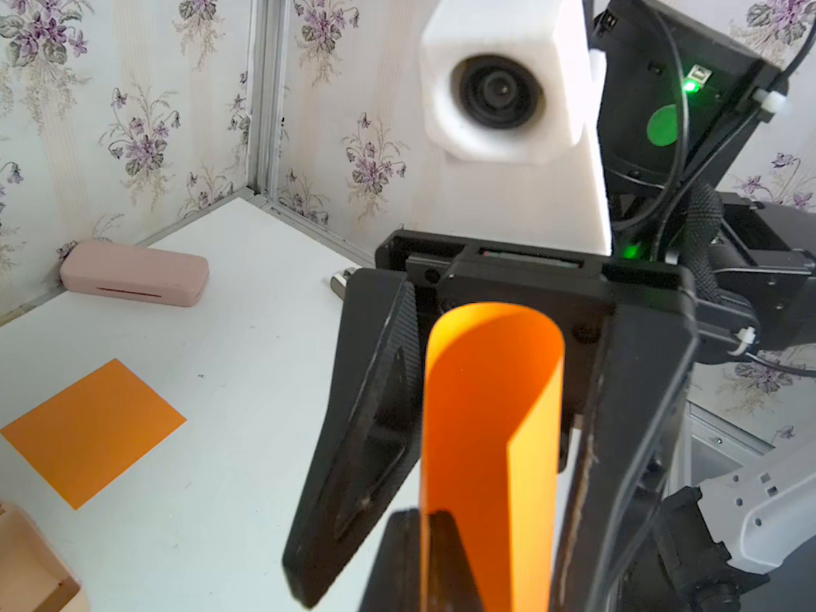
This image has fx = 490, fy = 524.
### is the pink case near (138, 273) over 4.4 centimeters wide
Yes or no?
yes

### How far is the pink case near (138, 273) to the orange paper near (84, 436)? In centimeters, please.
About 20.8 centimeters, straight-line.

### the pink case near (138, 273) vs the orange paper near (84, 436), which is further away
It's the pink case.

